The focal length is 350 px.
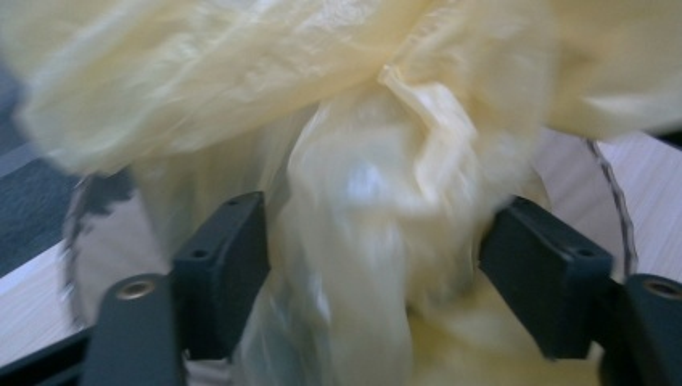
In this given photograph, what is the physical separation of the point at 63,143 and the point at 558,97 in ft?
0.394

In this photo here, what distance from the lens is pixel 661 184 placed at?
1.480 ft

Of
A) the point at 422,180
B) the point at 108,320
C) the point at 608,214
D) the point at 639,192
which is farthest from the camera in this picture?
the point at 639,192

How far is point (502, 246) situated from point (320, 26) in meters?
0.068

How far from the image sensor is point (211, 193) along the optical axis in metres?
0.108

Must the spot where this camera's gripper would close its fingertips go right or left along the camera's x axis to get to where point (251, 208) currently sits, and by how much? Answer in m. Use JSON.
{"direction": "left", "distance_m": 0.032}

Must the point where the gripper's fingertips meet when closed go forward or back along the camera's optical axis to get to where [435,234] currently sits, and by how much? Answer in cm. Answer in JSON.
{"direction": "back", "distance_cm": 3.0}

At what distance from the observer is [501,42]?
0.076 metres

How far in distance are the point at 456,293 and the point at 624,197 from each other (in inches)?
18.74

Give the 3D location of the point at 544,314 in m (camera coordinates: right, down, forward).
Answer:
(0.042, 0.025, 0.072)

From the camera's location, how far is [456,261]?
90mm

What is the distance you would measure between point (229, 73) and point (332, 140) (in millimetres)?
29

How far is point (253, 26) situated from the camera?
3.11 inches

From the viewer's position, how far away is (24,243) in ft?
3.624

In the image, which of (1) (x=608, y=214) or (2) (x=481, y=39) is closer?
(2) (x=481, y=39)

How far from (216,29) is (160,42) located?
0.014 metres

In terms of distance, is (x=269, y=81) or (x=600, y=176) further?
(x=600, y=176)

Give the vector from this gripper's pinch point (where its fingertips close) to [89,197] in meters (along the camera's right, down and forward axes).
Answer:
(-0.093, -0.006, 0.001)

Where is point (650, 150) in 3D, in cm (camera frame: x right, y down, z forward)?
(43.2, -6.0, 48.4)

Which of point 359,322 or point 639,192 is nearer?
point 359,322

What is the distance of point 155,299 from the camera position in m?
0.061

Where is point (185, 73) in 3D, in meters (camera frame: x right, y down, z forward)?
(-0.037, -0.028, 0.082)

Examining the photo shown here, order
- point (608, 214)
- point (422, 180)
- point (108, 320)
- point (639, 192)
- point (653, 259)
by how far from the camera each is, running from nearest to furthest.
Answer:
point (108, 320) → point (422, 180) → point (608, 214) → point (653, 259) → point (639, 192)

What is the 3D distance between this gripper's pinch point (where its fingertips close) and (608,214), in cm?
9.0

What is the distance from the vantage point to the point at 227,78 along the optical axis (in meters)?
0.083

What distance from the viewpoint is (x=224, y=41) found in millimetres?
80

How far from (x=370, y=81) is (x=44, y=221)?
1.460 metres
